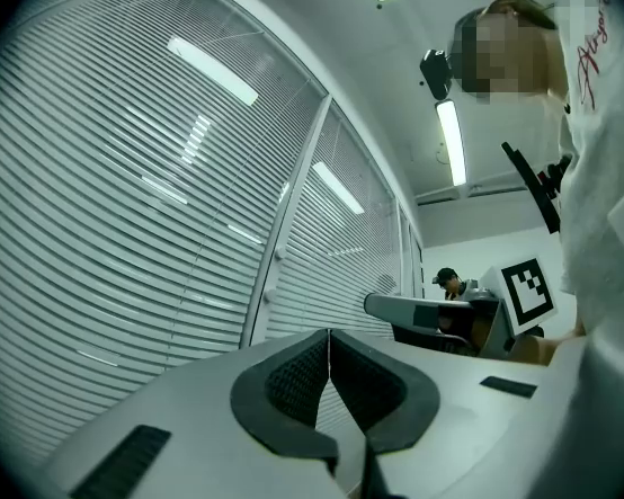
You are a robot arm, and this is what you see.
Work out how far point [220, 104] is from the camera's viewpoint. Measure in centimeters.
Answer:
37.9
What's the distance from my viewpoint to point [430, 266] (centimeters)?
Answer:
213.8
Which one's nearer, point [290, 259] or point [243, 270]?
Answer:
point [243, 270]
Out of point [256, 217] and point [433, 176], which is closer in?
Answer:
point [256, 217]
How far apart, point to point, are point [409, 146] and point [290, 259] (centimeters)?
Answer:
265.3
